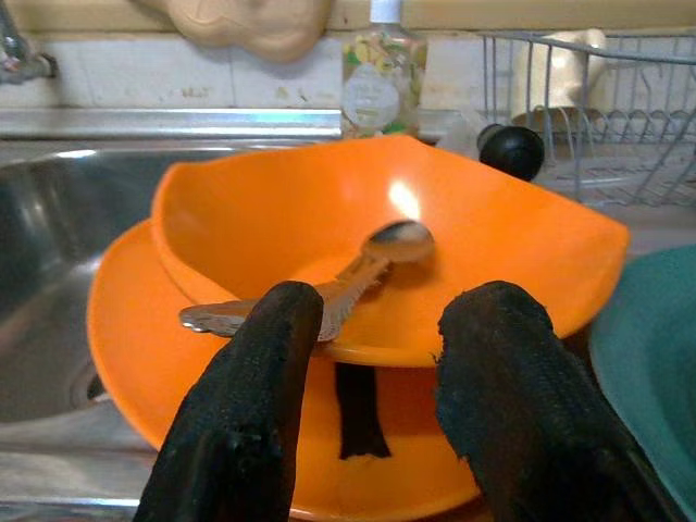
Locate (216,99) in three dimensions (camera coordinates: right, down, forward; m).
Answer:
(-0.164, -0.201, 0.551)

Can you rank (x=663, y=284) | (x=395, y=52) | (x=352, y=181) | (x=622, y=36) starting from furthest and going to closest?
(x=622, y=36) > (x=395, y=52) > (x=352, y=181) > (x=663, y=284)

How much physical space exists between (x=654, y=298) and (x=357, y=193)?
0.17 meters

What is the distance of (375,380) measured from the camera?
184 mm

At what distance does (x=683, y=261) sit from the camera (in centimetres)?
22.4

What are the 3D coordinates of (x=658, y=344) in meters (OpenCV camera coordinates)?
(0.132, 0.036, 0.183)

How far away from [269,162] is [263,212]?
33 millimetres

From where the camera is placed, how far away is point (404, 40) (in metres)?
0.39

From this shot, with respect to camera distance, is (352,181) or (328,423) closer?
(328,423)

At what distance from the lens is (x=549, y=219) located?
0.710ft

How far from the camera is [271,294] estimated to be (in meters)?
0.10

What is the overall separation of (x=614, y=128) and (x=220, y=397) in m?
0.57

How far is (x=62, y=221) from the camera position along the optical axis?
1.655ft

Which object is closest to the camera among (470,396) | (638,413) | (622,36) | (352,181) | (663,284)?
(470,396)

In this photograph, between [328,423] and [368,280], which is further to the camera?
[368,280]

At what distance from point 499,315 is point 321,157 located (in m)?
0.21

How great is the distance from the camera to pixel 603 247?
0.589 feet

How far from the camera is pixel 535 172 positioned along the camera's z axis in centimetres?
32.2

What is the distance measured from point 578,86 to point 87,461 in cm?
44.1

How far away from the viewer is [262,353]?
0.234 feet

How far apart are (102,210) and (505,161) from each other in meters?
0.45

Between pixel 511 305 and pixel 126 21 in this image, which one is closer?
pixel 511 305

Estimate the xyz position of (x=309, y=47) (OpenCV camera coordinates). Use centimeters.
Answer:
(-4.4, -24.6, 50.8)
